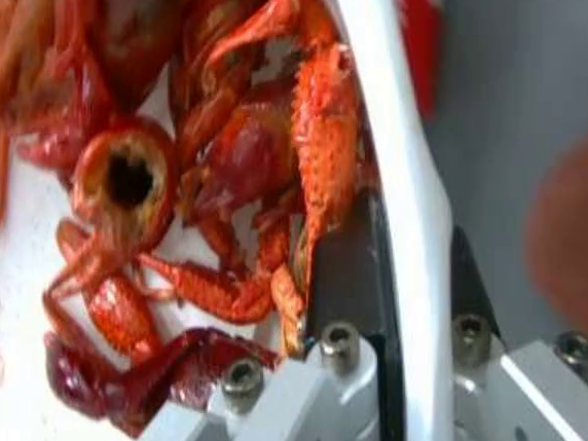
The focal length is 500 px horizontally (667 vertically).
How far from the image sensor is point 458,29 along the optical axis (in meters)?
0.39

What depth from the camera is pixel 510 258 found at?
40.0 cm

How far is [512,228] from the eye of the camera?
0.39m

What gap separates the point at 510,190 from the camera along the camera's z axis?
38.6 centimetres

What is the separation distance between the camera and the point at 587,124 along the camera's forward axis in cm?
32.0

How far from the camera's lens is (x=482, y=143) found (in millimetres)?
400
